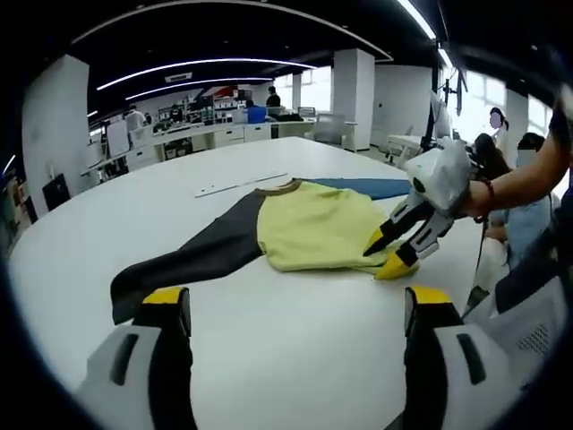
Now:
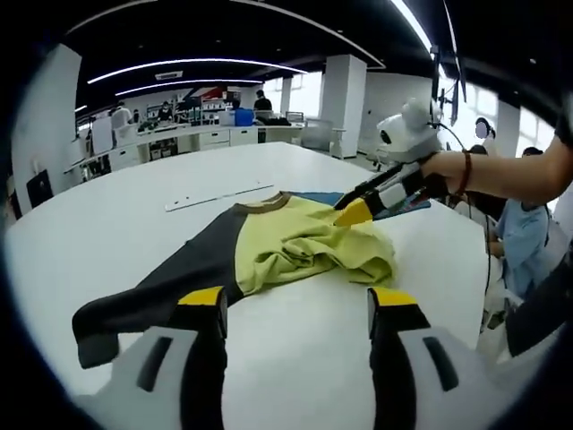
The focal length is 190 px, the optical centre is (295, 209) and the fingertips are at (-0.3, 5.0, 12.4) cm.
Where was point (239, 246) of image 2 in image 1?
[260, 221]
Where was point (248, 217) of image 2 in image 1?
[266, 198]
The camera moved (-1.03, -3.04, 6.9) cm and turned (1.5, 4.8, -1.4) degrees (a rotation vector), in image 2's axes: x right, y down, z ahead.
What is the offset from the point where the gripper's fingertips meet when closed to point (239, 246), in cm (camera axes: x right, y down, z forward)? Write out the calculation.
Match in image 1: (260, 221)
Lens distortion: too large to triangulate
Estimated depth ≈ 28.2 cm
Right of the camera ≈ -8.7 cm
Down from the camera ≈ 5.7 cm
Offset = (right, down, depth) - fingertips = (-8.7, 5.7, 28.2) - (-0.3, 5.0, 12.4) = (-8.4, 0.7, 15.8) cm
Between the fingers? no
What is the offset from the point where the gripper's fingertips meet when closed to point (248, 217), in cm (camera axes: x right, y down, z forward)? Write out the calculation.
Match in image 1: (266, 198)
Lens distortion: small
Corrected for the turn = (266, 198) rotated by (-1.5, -4.8, 1.4) degrees = (250, 202)
Shift in y = 202 - 217 = -15 px
Pixels from centre = 202 - 209 = -7 px
Depth = (focal length × move down - pixels from centre × move ahead) / shift = (190 × (-3.04) - (-7) × 6.9) / (-15) = (-577.6 - (-48.3)) / (-15) = -529.3 / (-15) = 35.3 cm
Right of the camera ≈ -8.9 cm
Down from the camera ≈ 1.4 cm
Offset = (right, down, depth) - fingertips = (-8.9, 1.4, 35.3) - (-0.3, 5.0, 12.4) = (-8.6, -3.6, 22.9) cm
Between the fingers? no
